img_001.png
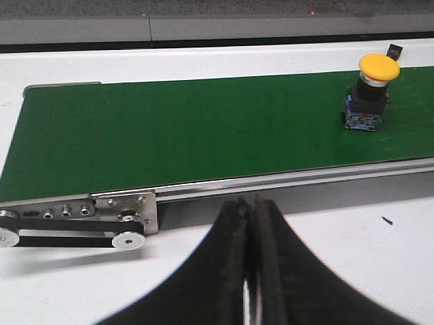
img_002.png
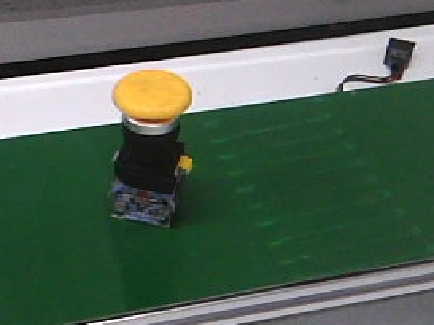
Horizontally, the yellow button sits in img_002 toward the left.
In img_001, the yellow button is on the right.
